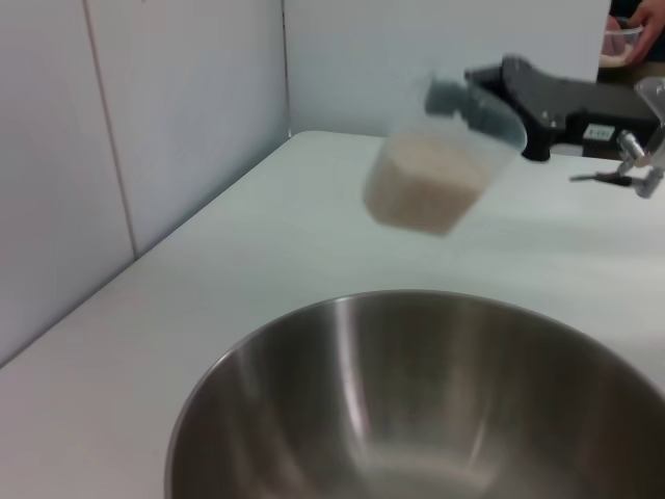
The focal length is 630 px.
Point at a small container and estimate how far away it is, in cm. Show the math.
Position in the image: (619, 42)
Edge pixels: (606, 67), (628, 24)
Size in pixels = sqrt((628 - 606)^2 + (67 - 24)^2) = 48 px
True size ≈ 7.0 cm
Depth = focal length * true size / size in pixels = 630 * 7.0 / 48 = 91.9 cm
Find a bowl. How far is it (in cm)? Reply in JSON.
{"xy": [389, 394], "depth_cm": 36.5}
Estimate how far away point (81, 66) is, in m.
0.479
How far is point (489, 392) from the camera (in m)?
0.352
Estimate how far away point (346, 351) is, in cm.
35.7
